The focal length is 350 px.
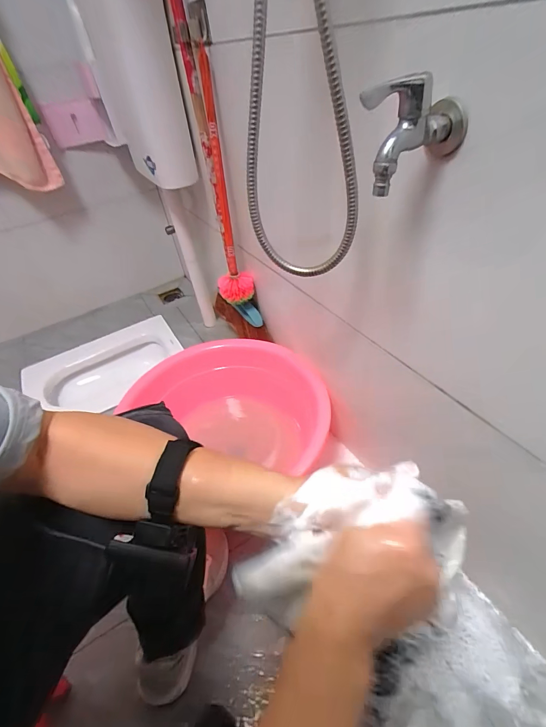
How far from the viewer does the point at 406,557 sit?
236 millimetres

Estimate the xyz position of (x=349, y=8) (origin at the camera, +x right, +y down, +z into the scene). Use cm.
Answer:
(7.4, -34.6, 34.2)

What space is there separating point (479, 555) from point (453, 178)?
2.221 ft

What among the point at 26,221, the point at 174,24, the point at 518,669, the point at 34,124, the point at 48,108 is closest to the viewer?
the point at 518,669

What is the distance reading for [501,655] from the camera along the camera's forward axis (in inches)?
22.97

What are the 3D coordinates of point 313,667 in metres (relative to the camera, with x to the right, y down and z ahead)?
(0.026, 0.194, 0.224)

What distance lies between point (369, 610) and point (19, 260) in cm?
155.9

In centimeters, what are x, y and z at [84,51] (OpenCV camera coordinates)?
(-53.3, -87.9, 99.0)

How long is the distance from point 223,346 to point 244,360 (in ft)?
0.228

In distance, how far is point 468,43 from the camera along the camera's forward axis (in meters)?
0.319

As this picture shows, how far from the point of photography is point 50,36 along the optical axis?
100.3 cm

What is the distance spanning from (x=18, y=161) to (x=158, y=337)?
0.660 m

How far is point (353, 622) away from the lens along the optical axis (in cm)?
23.2

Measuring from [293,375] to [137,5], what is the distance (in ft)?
2.797

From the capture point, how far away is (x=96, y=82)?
3.280 feet

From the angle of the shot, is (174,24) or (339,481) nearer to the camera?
(339,481)

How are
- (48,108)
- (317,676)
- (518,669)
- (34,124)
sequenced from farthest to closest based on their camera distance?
(48,108), (34,124), (518,669), (317,676)

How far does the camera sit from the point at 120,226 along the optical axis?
1454 millimetres

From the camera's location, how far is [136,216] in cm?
144.3

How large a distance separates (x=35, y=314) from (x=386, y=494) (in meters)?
1.551

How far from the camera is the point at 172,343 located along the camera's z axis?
1.317 m

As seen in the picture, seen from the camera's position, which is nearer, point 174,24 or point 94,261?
point 174,24

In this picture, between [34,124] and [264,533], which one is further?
[34,124]
